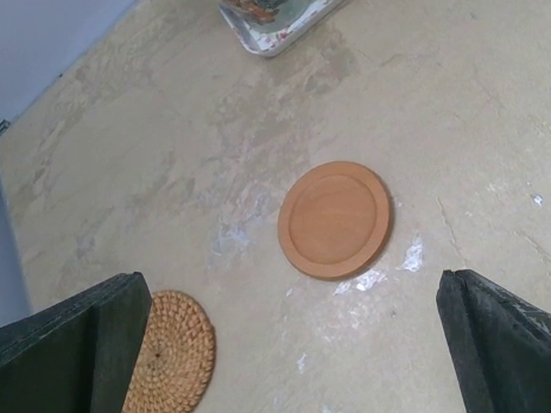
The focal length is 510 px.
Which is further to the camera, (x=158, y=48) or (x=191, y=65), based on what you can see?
(x=158, y=48)

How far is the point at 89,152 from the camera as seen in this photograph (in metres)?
0.553

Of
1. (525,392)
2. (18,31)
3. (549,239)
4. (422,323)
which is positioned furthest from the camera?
(18,31)

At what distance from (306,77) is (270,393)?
25.6cm

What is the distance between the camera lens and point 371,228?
1.170 feet

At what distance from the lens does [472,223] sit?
326 millimetres

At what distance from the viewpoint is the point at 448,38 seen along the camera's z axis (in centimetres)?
37.9

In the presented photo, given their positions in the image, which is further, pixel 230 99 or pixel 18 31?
pixel 18 31

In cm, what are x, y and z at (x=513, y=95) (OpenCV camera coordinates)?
(16.6, -7.7, 33.9)

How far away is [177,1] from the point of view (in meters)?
0.566

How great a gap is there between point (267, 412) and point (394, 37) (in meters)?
0.302

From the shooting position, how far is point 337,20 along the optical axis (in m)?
0.441

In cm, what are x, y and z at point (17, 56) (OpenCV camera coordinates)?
(-30.4, -17.9, 62.9)

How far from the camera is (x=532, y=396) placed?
8.8cm

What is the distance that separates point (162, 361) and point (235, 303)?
75mm

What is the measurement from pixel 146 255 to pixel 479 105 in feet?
1.000

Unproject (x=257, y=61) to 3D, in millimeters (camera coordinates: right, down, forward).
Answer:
(-16, -135, 475)

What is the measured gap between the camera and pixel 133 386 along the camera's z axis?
1.369 feet

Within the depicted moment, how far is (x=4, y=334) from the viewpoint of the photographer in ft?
0.332

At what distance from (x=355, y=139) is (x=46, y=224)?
1.128ft

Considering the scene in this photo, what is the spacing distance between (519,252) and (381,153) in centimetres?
12.2

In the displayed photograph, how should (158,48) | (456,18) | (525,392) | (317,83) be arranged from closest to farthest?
(525,392) → (456,18) → (317,83) → (158,48)

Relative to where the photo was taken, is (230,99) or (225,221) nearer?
(225,221)
